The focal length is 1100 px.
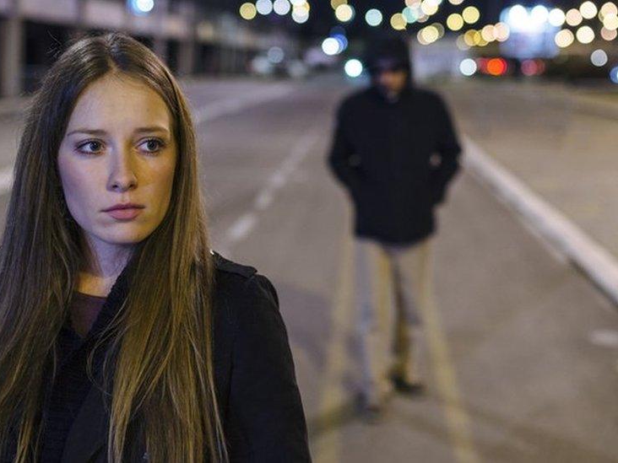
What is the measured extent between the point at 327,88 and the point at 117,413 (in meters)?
76.1

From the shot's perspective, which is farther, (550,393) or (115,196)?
(550,393)

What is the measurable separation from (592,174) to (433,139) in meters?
15.7

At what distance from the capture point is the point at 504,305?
9867mm

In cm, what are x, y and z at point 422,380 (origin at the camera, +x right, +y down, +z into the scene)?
(76, 100, 736)

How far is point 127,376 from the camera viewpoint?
178 centimetres

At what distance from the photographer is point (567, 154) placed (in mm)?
26518

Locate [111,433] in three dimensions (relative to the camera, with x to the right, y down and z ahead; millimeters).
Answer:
(-317, 325, 1765)

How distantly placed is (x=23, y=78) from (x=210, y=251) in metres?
43.9

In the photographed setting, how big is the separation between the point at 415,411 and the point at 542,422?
75 centimetres

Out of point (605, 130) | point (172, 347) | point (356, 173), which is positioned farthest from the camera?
point (605, 130)

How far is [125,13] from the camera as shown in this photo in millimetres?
59734

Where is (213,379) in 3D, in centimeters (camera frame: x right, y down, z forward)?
(-16, 24, 181)

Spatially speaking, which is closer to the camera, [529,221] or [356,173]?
[356,173]

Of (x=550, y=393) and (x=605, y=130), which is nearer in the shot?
(x=550, y=393)

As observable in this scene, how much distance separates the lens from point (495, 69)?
58.3 meters

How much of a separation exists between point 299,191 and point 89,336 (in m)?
16.9

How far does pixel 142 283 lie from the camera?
1857mm

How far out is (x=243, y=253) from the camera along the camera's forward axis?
39.9 feet

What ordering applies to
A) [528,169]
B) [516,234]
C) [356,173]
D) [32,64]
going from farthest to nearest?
[32,64] → [528,169] → [516,234] → [356,173]

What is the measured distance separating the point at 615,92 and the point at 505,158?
141 ft

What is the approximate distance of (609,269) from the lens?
445 inches

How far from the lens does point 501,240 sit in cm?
1379
